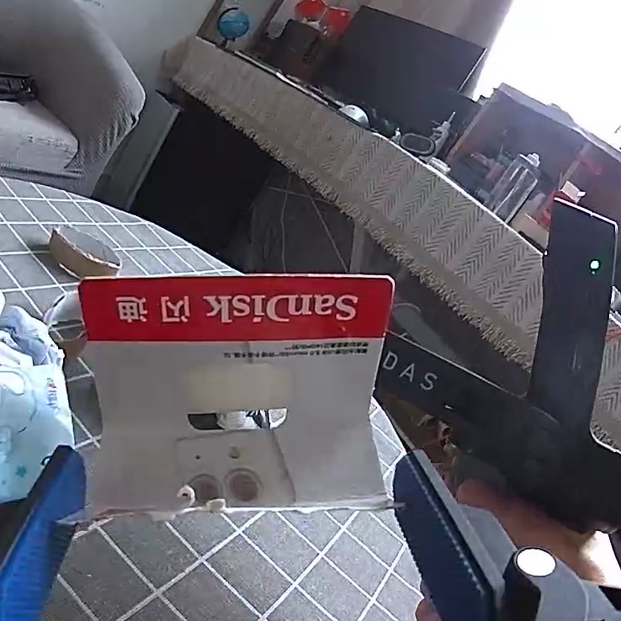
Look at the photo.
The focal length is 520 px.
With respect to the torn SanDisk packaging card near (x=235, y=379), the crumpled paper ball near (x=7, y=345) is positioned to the left in the frame.
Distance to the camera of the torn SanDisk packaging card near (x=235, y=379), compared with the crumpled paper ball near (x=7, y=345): closer.
